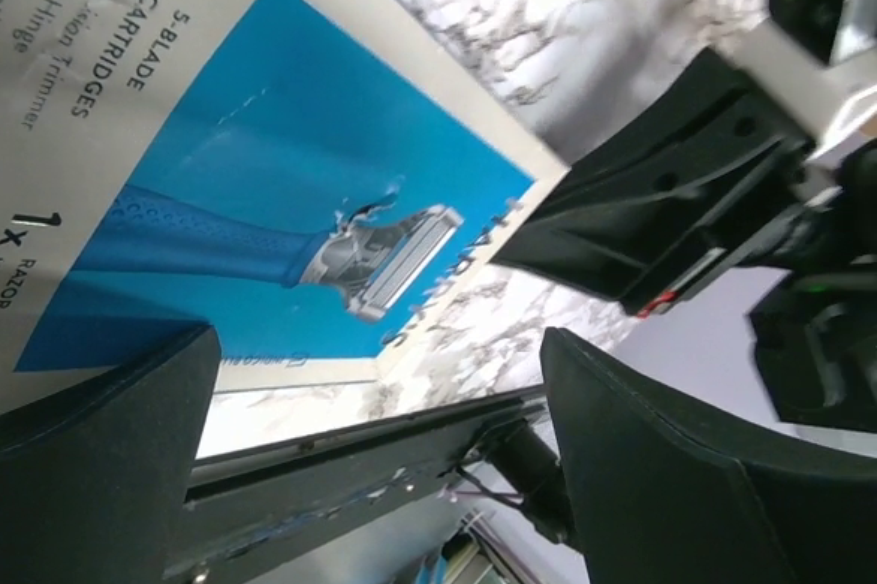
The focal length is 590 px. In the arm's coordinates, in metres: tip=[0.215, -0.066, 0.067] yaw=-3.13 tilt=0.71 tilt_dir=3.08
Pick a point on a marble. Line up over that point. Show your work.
Marble: at (575, 2)
Going straight down, the gripper lands at: (315, 272)
Gap right in the picture ≈ 0.137 m
Gap up in the picture ≈ 0.018 m
Picture right, in the arm's axes = (cos(yaw), sin(yaw)) = (cos(-3.13), sin(-3.13)) = (-1.000, -0.012)
Picture up, in the arm's axes = (-sin(yaw), cos(yaw)) = (0.012, -1.000)
Move = gap right · picture right + gap up · picture up = 0.137 · (-1.000, -0.012) + 0.018 · (0.012, -1.000) = (-0.137, -0.020) m
Target = tip + move = (0.215, -0.066) + (-0.137, -0.020) = (0.078, -0.086) m
Distance to move = √((-0.137)² + (-0.020)²) = 0.138 m
Lined up before the move (within 0.02 m)? 0.138 ≥ 0.02, so no
